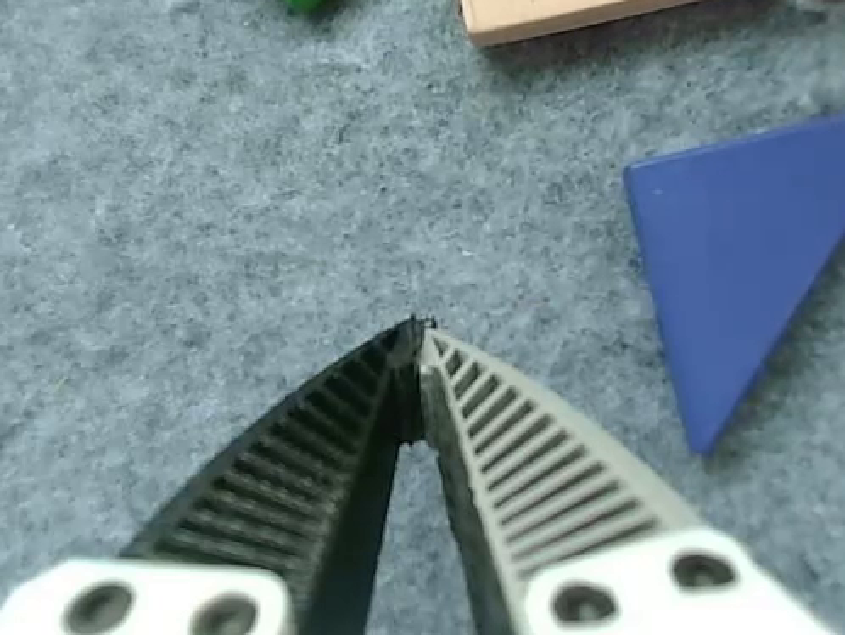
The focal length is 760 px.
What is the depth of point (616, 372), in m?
0.129
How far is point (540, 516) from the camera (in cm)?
8.1
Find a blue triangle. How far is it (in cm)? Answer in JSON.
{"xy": [742, 219], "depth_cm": 11.8}
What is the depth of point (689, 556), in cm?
7.2
